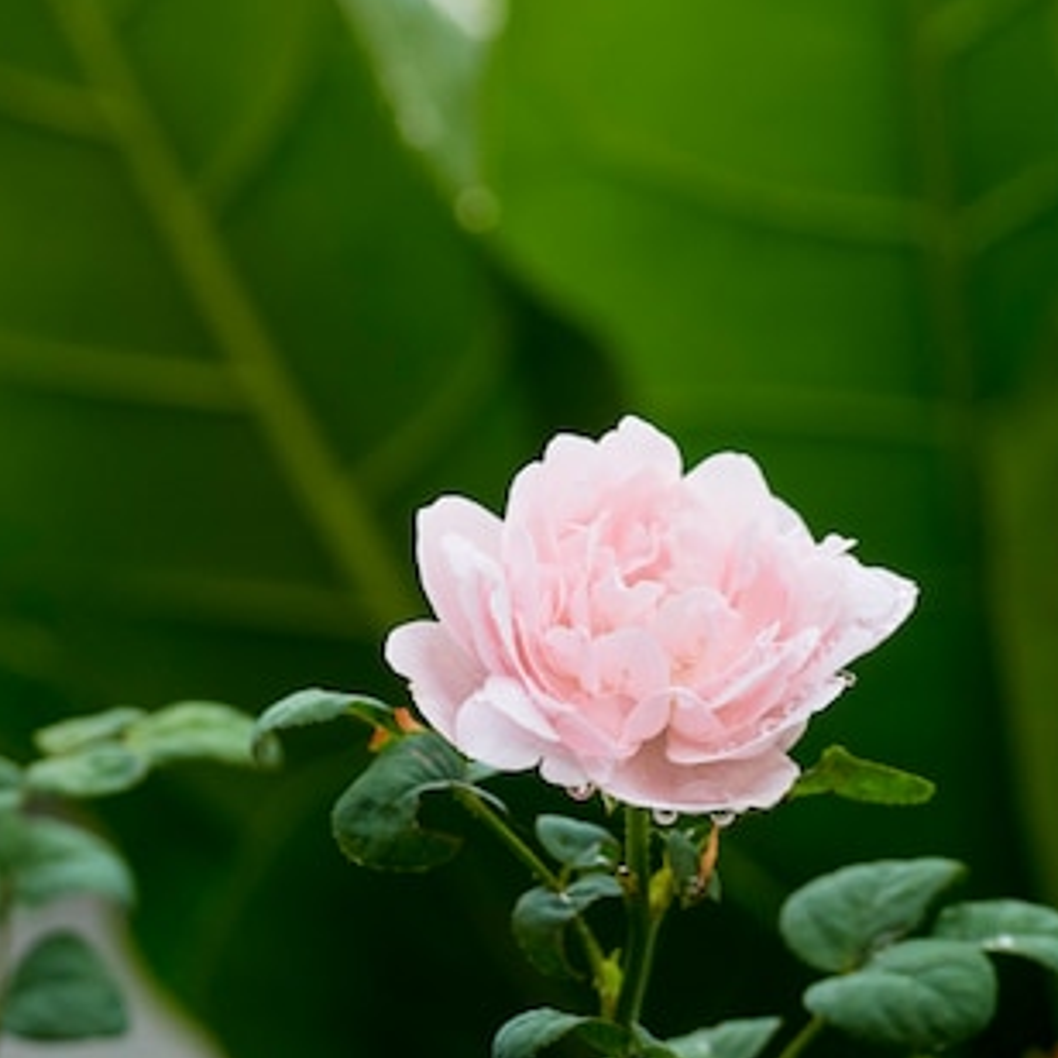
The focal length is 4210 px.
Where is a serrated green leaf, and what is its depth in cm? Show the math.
Location: (863, 908)
Edge pixels: (784, 939), (963, 867)
Apparent size = √((963 − 784)² + (939 − 867)²) = 193 px
Real size ≈ 3.1 cm
Depth = focal length × real size / apparent size = 4210 × 3.1 / 193 = 67.6 cm
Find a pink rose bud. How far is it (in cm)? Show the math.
Location: (640, 626)
Edge pixels: (400, 626), (887, 633)
Apparent size = √((887 − 400)² + (633 − 626)²) = 487 px
Real size ≈ 6.6 cm
Depth = focal length × real size / apparent size = 4210 × 6.6 / 487 = 57.1 cm
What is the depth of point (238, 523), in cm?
93.0
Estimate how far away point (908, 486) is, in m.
0.902
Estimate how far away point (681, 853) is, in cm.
60.6
